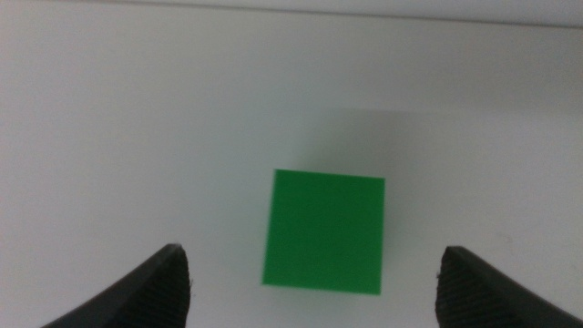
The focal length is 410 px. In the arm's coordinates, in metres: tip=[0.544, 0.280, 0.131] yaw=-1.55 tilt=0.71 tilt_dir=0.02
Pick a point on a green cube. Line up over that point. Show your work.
Green cube: pixel (325, 231)
Where the gripper would land: (305, 290)
Error right in the image ≈ 0.010 m
Error up in the image ≈ 0.025 m
Image right, in the arm's axes = (cos(yaw), sin(yaw)) = (cos(-1.55), sin(-1.55)) = (0.021, -1.000)
Image up, in the arm's axes = (-sin(yaw), cos(yaw)) = (1.000, 0.021)
Move = error right * image right + error up * image up = 0.010 * (0.021, -1.000) + 0.025 * (1.000, 0.021) = (0.025, -0.009) m
New position = tip + move = (0.544, 0.280) + (0.025, -0.009) = (0.569, 0.271) m
Distance to move = sqrt(0.025^2 + (-0.009)^2) = 0.027 m
Lined up before moving (within 0.02 m)? 0.027 >= 0.02, so no
